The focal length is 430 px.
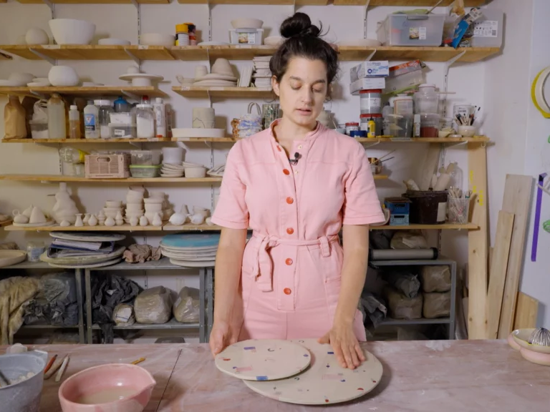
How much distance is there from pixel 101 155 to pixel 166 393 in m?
2.19

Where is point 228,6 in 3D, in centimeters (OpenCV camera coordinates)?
(-33, -141, 306)

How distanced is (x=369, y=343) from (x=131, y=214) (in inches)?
82.8

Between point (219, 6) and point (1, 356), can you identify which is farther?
point (219, 6)

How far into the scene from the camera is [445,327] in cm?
304

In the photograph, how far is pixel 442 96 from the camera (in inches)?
125

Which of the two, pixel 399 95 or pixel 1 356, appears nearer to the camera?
pixel 1 356

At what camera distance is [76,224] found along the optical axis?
2862 millimetres

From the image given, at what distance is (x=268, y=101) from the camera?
3.12 meters

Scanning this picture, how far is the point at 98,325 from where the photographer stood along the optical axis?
288 cm

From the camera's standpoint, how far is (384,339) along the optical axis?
3350 mm

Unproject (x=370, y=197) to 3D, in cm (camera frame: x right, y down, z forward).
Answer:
(31, -3, 142)

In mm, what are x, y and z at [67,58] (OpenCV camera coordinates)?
(-1468, -1047, 3071)

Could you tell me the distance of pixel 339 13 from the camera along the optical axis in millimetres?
3093

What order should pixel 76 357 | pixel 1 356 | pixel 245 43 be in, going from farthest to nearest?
pixel 245 43 > pixel 76 357 > pixel 1 356

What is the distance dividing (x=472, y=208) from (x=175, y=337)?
2.38m

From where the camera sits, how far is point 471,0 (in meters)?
3.03

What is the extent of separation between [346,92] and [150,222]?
167 centimetres

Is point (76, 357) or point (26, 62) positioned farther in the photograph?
point (26, 62)

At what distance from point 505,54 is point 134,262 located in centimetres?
282

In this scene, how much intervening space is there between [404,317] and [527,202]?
3.46ft

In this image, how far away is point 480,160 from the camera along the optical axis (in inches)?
118

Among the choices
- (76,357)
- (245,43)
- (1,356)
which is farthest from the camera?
(245,43)
